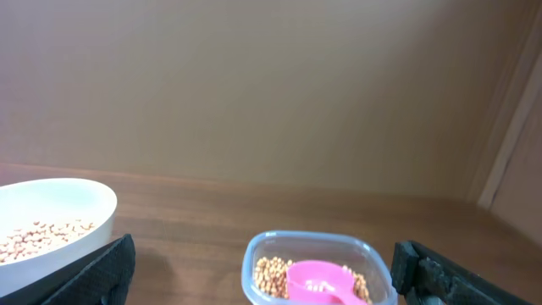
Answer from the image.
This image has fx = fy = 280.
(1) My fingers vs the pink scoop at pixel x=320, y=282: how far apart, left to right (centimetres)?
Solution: 6.2 to the right
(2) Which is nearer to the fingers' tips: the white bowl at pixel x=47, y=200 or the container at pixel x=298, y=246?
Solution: container
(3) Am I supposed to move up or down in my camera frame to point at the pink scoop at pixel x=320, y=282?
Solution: down
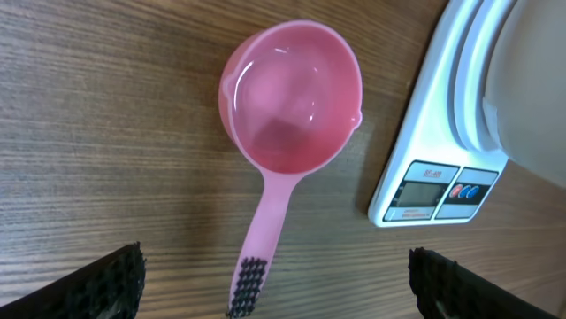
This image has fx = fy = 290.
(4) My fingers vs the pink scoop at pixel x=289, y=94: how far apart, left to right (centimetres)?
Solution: 0.4 to the right
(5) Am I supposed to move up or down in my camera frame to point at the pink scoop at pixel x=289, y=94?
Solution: up
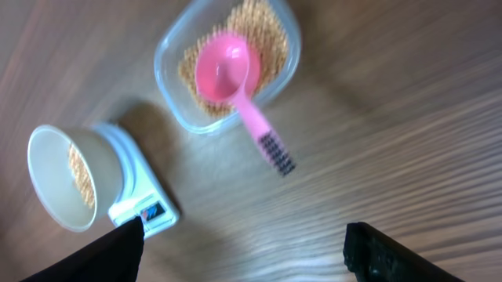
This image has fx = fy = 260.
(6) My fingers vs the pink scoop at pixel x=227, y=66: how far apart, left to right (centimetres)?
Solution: 2.4 to the left
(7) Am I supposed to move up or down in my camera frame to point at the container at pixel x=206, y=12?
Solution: up
